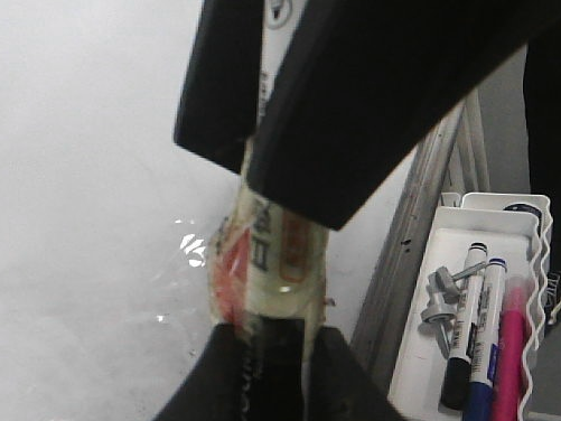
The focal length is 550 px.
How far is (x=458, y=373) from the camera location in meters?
0.379

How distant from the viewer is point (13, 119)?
20.1 centimetres

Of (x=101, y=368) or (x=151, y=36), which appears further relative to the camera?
(x=151, y=36)

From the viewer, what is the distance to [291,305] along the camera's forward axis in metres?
0.105

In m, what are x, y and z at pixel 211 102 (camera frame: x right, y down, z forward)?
(-0.015, -0.023, 0.116)

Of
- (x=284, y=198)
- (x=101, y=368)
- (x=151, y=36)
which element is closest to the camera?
(x=284, y=198)

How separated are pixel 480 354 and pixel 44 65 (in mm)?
325

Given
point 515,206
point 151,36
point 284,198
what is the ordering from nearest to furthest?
point 284,198
point 151,36
point 515,206

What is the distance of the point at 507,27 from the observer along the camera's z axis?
0.072 metres

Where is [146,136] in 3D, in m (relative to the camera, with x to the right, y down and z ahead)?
(-0.055, -0.031, 0.227)

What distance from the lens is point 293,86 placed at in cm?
8.0

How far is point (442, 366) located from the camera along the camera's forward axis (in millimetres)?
395

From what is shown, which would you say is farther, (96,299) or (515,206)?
(515,206)

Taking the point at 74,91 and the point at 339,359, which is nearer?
the point at 339,359

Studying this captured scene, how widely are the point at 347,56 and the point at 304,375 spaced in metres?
0.061

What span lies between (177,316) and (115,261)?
0.029m

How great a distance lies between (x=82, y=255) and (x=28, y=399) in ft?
0.159

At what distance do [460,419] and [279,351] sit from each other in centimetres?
30.1

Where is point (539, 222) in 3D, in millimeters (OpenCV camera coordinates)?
(222, 10, 479)

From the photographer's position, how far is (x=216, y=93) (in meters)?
0.115

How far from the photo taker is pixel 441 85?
0.251 ft

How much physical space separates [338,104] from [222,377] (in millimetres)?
47

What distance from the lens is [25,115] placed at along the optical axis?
0.203m
